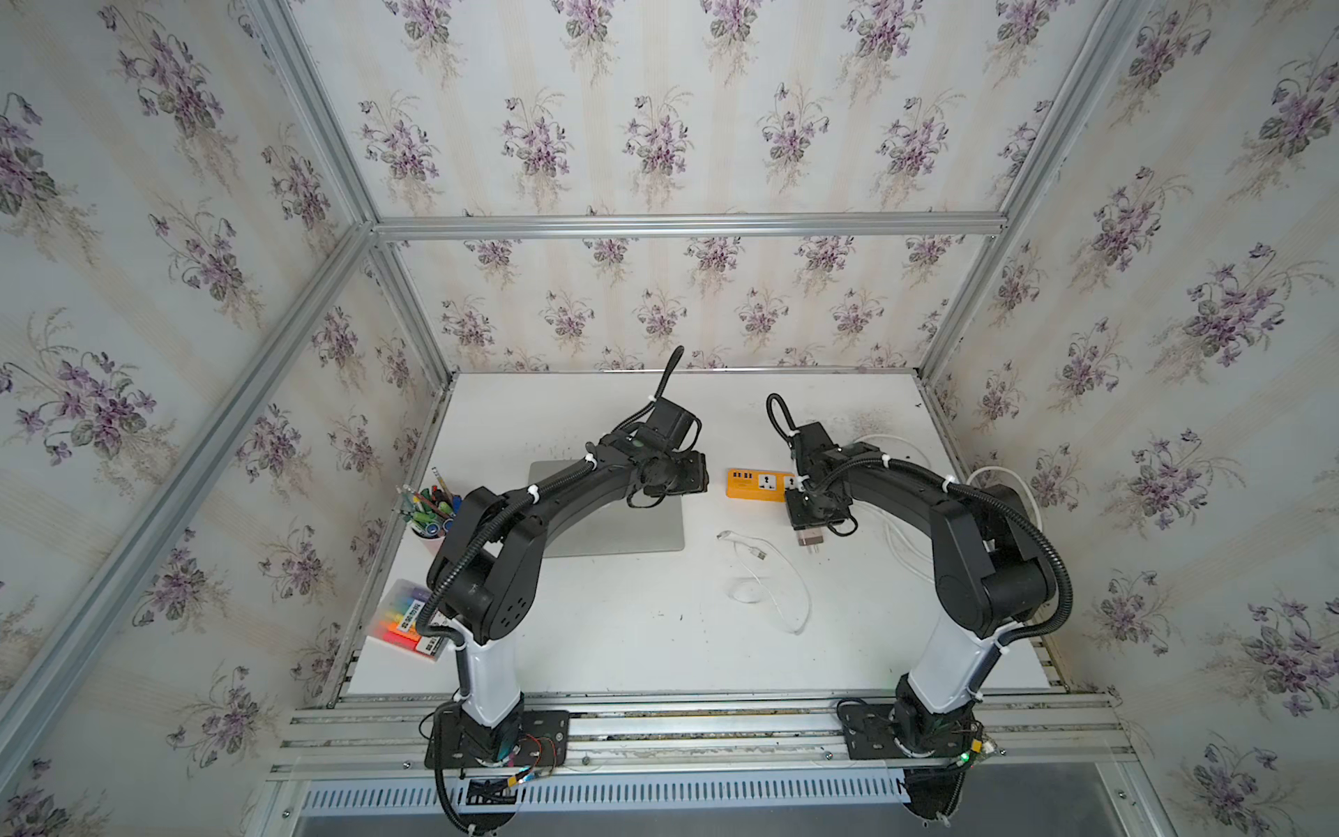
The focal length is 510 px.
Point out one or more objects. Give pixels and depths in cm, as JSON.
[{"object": "aluminium front rail", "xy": [611, 734], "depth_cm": 75.4}, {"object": "silver closed laptop", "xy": [659, 529], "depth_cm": 95.7}, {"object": "pink pen cup", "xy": [430, 512], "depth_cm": 86.8}]
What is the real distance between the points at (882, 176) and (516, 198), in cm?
67.4
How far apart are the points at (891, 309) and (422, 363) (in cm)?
107.6
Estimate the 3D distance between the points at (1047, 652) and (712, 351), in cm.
85.2
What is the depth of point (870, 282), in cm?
109.7
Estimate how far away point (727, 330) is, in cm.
118.4
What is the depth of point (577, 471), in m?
0.590
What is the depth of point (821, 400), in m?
1.184
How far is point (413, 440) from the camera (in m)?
1.130
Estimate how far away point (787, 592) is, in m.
0.885
